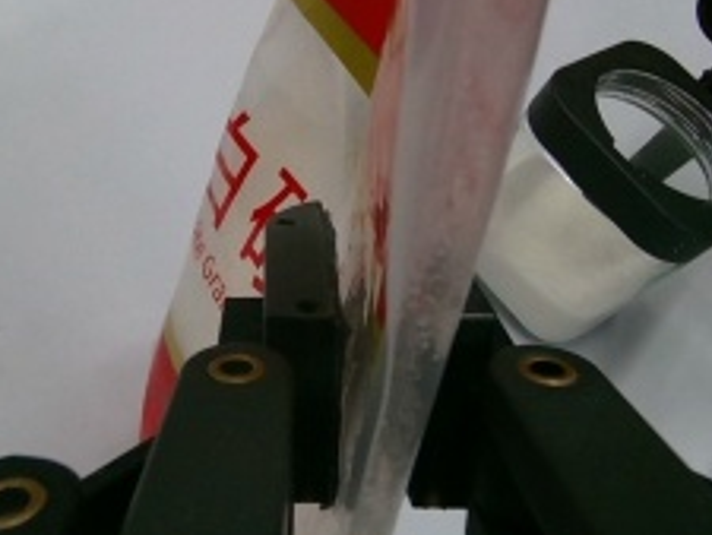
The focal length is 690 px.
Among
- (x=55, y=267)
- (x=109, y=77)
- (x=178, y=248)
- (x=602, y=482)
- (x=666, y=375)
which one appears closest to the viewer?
(x=602, y=482)

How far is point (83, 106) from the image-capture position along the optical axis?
0.252 m

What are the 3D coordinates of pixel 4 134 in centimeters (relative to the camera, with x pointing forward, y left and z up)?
(23.2, 12.6, 4.8)

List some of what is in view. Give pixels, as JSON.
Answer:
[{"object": "pouch", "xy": [305, 140]}]

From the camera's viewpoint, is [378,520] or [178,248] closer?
[378,520]

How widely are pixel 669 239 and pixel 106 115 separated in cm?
19.9

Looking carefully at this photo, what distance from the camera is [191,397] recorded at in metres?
0.069

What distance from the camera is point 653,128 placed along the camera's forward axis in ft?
0.903

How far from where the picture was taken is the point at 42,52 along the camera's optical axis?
0.257m

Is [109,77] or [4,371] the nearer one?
[4,371]

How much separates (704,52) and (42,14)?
388 millimetres

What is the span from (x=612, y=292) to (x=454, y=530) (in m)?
0.096

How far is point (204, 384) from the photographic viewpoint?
7.1 centimetres

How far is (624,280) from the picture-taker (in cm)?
23.7

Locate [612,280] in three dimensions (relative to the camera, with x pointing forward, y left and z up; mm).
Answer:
(239, -84, -4)

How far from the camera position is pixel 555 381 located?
76 millimetres

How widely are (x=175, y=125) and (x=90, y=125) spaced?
0.109ft

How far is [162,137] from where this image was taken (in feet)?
0.851
